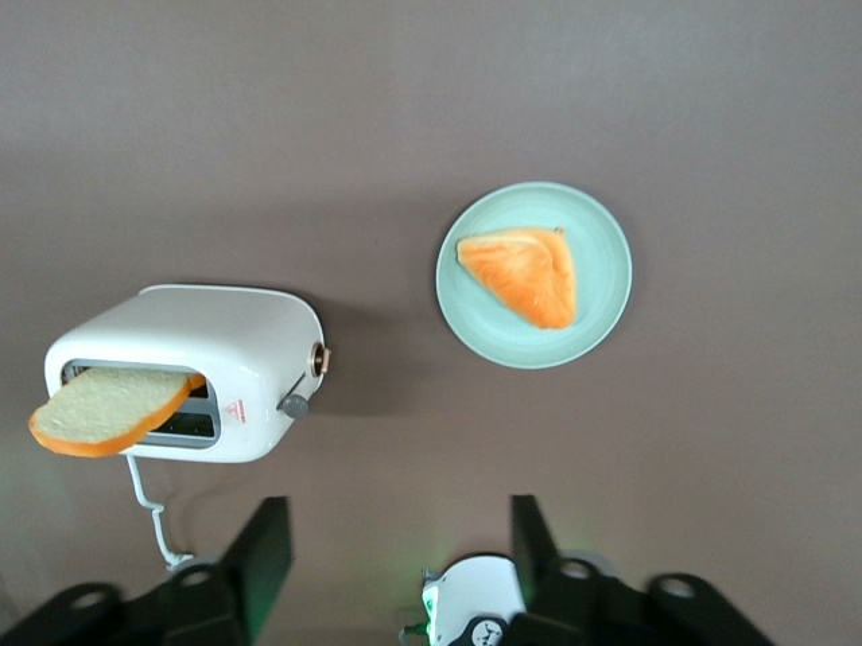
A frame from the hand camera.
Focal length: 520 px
**Question:** After turning this image 90 degrees to the left, is the toaster in the bottom or top half?
**Answer:** bottom

**Question:** Is the toaster closer to the image's right edge than to its left edge?
**Answer:** no

